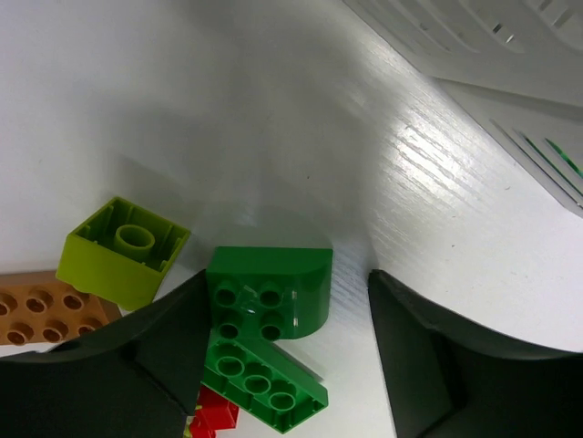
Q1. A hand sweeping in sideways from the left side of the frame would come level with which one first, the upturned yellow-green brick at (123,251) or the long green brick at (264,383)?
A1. The upturned yellow-green brick

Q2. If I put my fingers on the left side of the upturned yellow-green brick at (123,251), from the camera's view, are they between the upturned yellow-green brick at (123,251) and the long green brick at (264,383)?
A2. No

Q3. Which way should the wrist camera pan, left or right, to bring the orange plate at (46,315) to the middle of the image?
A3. Left

